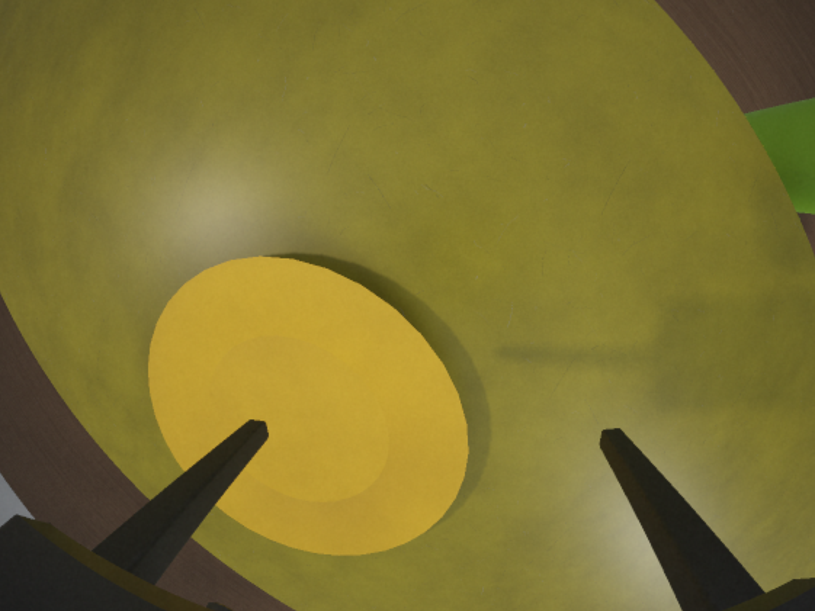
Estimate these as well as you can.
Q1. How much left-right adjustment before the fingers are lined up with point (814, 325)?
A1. 27.7 cm to the right.

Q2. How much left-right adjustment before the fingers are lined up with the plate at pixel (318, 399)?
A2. 7.2 cm to the left.

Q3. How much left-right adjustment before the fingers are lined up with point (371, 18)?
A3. 3.8 cm to the left.

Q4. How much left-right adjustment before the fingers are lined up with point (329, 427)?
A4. 6.9 cm to the left.

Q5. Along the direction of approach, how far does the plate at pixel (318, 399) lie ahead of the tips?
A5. 9.3 cm.

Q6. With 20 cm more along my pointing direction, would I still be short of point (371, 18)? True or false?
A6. False.

